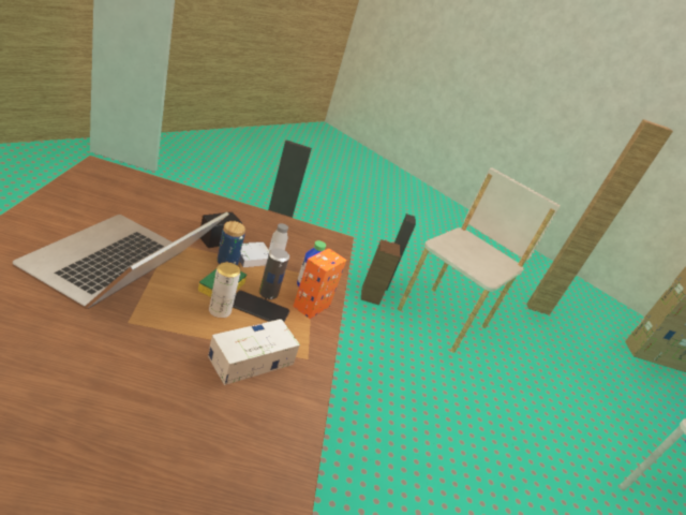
A string stretched from the can seen at (273, 274) to the spot at (176, 509) would measure 0.591 metres.
distance from the spot at (89, 411) to the jar seen at (230, 243) is roughly 0.548 metres
The box seen at (252, 351) is at a depth of 1.064 metres.
From the viewpoint of this photo, the spot at (426, 386) is 2.432 metres away.
The real-world distance between the box seen at (252, 351) and the spot at (338, 365) is approximately 1.360 metres.
